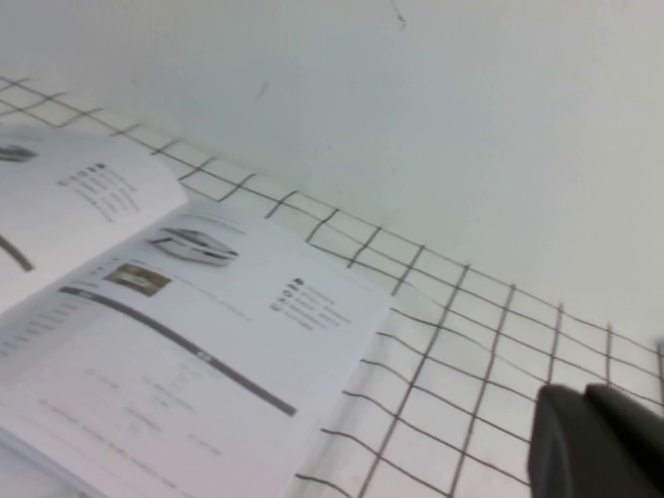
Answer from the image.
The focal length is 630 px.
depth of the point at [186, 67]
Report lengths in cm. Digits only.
64.3
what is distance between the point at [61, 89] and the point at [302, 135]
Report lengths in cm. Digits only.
29.2
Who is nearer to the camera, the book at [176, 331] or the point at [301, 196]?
book at [176, 331]
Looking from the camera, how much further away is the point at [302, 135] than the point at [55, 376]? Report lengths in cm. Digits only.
26.6
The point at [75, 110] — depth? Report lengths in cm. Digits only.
67.1
